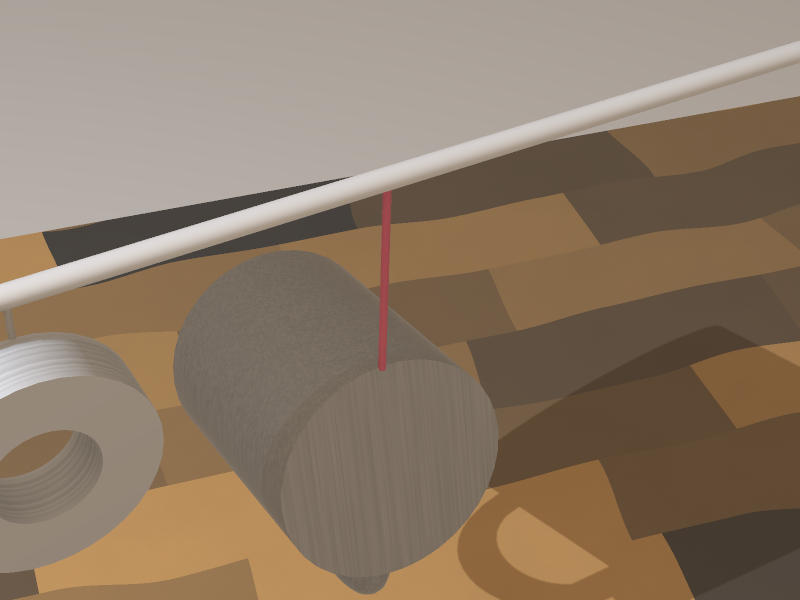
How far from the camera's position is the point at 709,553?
26.30 inches

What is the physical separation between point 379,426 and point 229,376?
0.192ft

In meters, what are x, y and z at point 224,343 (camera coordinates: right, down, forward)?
(-0.059, 0.015, 0.544)

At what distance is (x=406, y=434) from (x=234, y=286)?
8.8 cm

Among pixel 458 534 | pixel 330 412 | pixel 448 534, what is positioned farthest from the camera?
pixel 458 534

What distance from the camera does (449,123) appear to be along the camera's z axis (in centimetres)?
232.5

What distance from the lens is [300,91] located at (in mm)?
2376

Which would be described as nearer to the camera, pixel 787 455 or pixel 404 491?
pixel 404 491

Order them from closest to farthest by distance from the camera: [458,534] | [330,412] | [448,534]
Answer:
[330,412]
[448,534]
[458,534]

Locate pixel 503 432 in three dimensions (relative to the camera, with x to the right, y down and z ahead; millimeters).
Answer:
(46, 58, 717)

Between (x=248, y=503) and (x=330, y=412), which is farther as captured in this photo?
(x=248, y=503)

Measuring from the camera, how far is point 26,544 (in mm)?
440

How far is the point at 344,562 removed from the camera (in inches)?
20.62

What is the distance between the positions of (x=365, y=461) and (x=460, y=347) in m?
0.252

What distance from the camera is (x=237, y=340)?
1.771ft

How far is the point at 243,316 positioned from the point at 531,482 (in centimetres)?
19.9

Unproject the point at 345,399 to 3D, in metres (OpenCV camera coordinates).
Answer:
(-0.017, 0.030, 0.498)

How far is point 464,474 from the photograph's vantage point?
1.750ft

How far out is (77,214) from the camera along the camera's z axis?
84.31 inches

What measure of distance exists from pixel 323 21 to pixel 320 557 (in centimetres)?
207.4

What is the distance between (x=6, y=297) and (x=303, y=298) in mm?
150

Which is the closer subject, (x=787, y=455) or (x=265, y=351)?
(x=265, y=351)

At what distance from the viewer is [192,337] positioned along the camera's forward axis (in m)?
0.561
